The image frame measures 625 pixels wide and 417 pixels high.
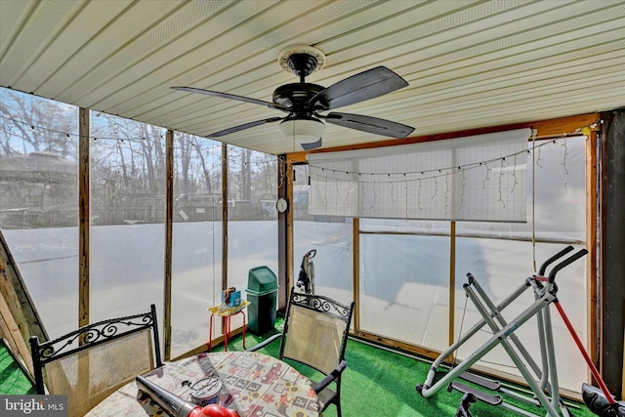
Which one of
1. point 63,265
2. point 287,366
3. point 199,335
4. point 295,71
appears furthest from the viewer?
point 199,335

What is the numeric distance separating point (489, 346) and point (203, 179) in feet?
10.9

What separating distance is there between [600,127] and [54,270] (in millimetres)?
4851

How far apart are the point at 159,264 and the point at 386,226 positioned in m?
2.72

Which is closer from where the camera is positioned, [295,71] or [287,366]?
[295,71]

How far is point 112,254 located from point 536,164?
4.23 m

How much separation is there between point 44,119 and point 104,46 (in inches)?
49.9

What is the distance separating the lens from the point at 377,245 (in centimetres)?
365

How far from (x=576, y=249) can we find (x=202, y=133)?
4.02 meters

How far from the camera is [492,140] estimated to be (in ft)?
9.00

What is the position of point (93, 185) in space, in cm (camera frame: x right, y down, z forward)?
(-196, -21, 242)

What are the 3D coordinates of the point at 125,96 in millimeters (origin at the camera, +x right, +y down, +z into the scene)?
(-1407, -845, 2037)

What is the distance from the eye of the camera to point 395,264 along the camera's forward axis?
3516mm

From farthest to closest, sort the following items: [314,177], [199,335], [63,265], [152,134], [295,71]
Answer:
1. [314,177]
2. [199,335]
3. [152,134]
4. [63,265]
5. [295,71]

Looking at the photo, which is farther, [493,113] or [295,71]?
[493,113]

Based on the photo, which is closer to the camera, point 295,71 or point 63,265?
point 295,71

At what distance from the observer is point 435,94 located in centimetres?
196

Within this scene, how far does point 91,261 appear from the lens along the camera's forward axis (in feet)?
7.97

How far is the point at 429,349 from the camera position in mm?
3254

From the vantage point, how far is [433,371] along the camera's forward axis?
2719mm

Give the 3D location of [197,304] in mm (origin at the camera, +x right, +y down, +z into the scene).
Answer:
(-1386, 1156, 3270)

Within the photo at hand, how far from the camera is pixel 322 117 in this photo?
1457mm

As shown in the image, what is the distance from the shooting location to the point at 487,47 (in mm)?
1375
